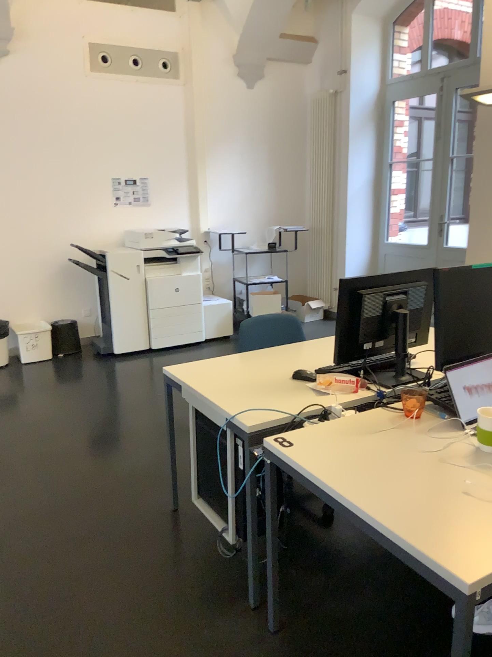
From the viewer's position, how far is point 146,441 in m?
3.45

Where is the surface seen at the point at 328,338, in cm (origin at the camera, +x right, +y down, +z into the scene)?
(45, 6, 302)

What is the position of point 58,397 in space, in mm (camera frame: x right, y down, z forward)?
(-1449, 535, 4228)

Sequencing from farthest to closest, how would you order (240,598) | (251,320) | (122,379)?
1. (122,379)
2. (251,320)
3. (240,598)

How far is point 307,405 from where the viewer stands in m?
2.06

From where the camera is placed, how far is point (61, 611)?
6.75 feet

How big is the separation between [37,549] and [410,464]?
1709mm

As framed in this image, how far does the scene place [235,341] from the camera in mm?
2929

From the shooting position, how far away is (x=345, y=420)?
1925mm

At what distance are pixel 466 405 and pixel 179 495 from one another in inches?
59.0

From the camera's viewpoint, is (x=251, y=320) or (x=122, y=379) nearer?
(x=251, y=320)

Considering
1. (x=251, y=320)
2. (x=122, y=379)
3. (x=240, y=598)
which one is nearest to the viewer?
(x=240, y=598)

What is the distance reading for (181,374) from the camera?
2412 mm

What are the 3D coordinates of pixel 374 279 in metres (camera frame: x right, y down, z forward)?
(0.52, -0.20, 2.22)

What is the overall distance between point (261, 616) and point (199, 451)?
0.69m

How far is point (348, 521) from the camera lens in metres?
2.46

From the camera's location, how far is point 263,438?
1.84 meters

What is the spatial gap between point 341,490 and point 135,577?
1175 mm

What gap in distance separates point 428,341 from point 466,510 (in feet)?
2.90

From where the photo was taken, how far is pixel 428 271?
2044 millimetres

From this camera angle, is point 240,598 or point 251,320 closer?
point 240,598

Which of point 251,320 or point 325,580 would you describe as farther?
point 251,320

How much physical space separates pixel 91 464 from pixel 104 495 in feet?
1.23
